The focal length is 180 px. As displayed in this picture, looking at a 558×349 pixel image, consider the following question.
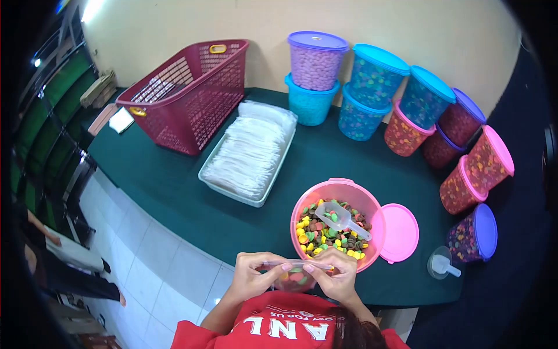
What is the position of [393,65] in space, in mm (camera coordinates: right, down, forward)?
(357, -335, 424)

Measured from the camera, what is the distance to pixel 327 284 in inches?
8.42

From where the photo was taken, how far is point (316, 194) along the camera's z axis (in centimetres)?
46.3

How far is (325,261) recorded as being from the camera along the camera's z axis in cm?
22.7

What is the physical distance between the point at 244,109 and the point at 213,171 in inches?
10.18

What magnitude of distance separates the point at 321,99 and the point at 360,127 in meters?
0.188

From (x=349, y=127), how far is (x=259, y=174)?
1.370 feet

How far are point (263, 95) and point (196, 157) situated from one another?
45.9 cm

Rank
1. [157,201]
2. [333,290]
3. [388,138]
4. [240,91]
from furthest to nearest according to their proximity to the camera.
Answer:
1. [240,91]
2. [388,138]
3. [157,201]
4. [333,290]

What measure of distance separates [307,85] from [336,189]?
37.5 centimetres

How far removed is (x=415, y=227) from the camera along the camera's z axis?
1.558ft

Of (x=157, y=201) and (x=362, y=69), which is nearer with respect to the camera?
(x=362, y=69)

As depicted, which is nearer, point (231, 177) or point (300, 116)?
point (231, 177)

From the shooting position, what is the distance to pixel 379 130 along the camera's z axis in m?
0.749

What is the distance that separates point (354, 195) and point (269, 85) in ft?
2.338

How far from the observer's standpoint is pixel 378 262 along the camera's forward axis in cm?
44.6

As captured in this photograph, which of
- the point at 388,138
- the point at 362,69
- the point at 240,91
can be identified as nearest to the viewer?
the point at 362,69

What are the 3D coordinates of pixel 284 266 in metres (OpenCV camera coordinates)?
(0.002, 0.139, 0.229)

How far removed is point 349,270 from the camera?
21.6cm

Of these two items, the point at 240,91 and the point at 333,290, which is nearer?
the point at 333,290

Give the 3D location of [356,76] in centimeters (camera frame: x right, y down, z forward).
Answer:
(25.1, -31.6, 51.6)

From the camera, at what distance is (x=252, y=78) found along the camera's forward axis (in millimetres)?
854

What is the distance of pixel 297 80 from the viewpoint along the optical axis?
59.0 centimetres
